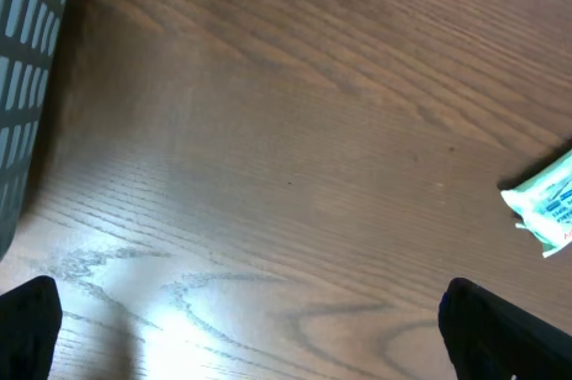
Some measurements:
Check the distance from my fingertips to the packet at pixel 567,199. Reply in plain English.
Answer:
Straight-line range from the fingertips to the packet at pixel 567,199: 17.3 inches.
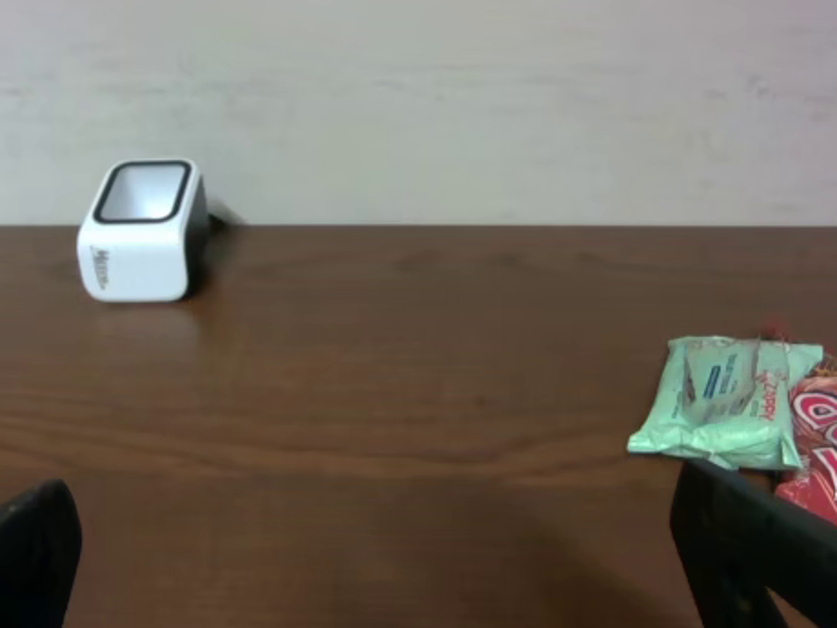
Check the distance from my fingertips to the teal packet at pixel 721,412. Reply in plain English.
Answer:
Straight-line range from the fingertips to the teal packet at pixel 721,412: 11.8 inches.
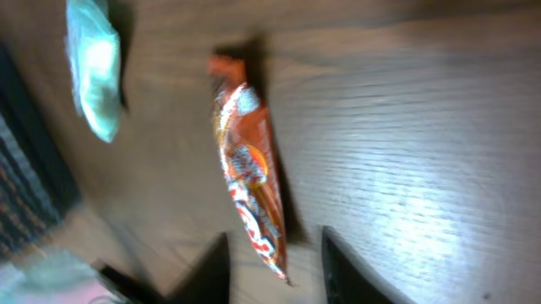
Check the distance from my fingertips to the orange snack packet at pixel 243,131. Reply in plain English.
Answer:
Straight-line range from the fingertips to the orange snack packet at pixel 243,131: 4.0 inches.
